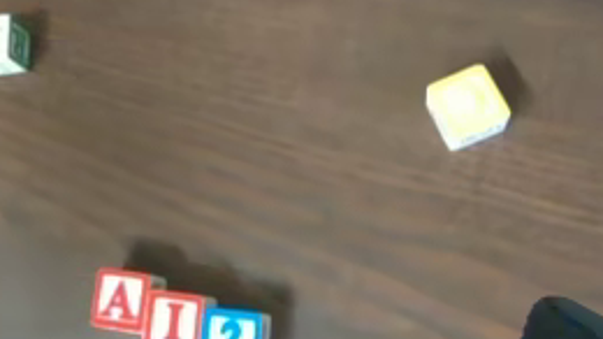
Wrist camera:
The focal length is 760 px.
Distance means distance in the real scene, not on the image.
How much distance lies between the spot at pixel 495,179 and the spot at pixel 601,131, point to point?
5.7 cm
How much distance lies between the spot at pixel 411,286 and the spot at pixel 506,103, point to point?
10.8 cm
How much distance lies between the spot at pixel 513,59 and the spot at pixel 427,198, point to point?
8.8 cm
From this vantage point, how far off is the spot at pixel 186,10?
45.9 cm
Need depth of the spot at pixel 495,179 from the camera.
41.5 cm
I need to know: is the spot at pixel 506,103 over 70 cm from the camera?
Nope
